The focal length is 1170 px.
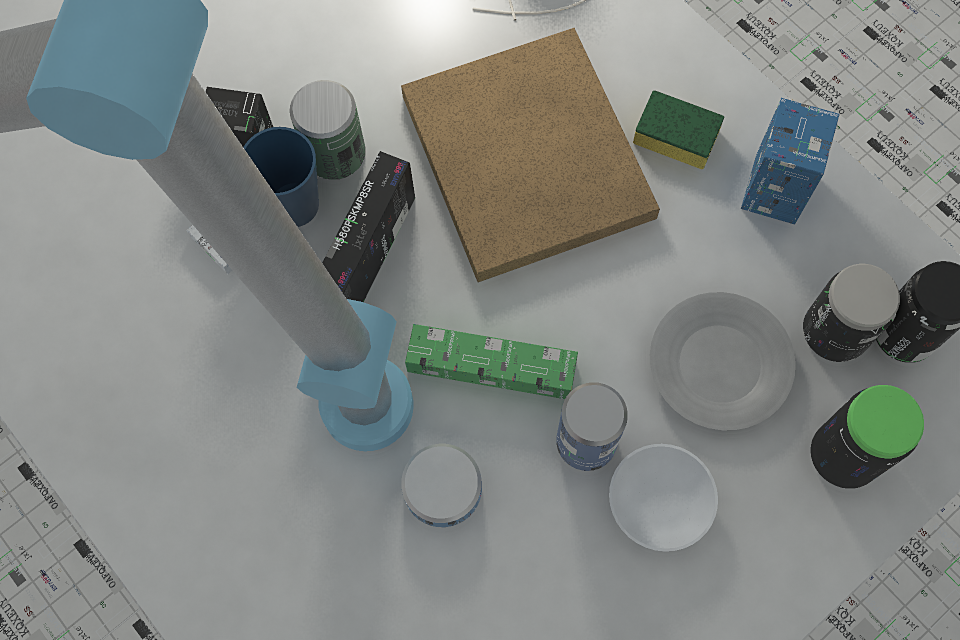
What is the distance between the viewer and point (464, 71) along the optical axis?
4.623 feet

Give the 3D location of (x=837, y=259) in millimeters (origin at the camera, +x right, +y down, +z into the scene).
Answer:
(412, -70, 1352)

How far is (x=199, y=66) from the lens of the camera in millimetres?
1451

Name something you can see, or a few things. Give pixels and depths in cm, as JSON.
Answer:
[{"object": "jar", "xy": [867, 436], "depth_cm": 112.9}, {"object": "plate", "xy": [722, 361], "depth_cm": 130.9}]

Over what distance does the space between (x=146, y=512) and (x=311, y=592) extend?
0.201 m

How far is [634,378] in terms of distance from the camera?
130.8cm

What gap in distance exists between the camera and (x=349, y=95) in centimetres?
130.9

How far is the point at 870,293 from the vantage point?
3.979 feet

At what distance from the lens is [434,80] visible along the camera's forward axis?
4.612 feet

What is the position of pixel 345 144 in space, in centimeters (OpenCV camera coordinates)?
(-15.2, -19.8, 132.5)

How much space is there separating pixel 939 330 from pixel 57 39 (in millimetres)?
915

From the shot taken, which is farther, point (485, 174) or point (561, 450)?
point (485, 174)

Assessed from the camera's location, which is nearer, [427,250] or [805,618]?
[805,618]

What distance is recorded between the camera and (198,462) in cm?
128.3

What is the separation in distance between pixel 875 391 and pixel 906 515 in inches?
7.45

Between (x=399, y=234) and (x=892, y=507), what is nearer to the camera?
(x=892, y=507)

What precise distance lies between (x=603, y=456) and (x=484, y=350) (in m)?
0.177

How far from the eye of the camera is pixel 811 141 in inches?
49.49
